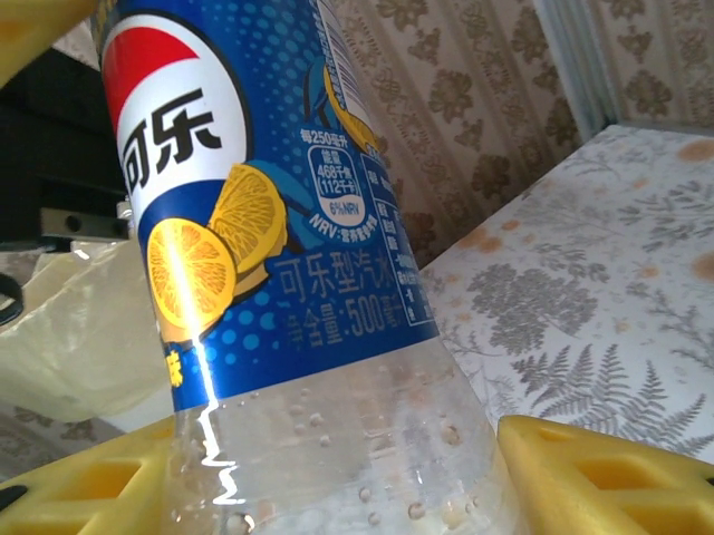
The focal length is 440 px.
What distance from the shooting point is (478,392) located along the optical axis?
0.41 meters

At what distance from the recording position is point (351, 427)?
6.6cm

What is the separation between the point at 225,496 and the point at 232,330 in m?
0.02

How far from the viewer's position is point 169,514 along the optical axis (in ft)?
0.21

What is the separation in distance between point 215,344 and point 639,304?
0.41 metres

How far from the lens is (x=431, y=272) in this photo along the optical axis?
1.927ft

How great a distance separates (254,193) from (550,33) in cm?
66.4

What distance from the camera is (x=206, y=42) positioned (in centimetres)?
7.3

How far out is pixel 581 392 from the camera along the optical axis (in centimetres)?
35.1

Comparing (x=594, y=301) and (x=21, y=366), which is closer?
(x=21, y=366)

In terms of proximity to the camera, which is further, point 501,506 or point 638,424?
point 638,424

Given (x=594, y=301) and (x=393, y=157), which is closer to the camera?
(x=594, y=301)

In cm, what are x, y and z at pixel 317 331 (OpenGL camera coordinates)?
(-0.7, -1.0, -6.8)

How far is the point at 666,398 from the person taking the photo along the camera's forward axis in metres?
0.31

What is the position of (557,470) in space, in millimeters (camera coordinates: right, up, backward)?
(31, -32, -67)

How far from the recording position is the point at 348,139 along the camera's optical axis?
0.264 ft

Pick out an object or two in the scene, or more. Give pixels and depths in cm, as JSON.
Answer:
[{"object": "blue-labelled cola bottle", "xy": [258, 224], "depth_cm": 6.8}]

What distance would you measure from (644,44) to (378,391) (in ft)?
2.10
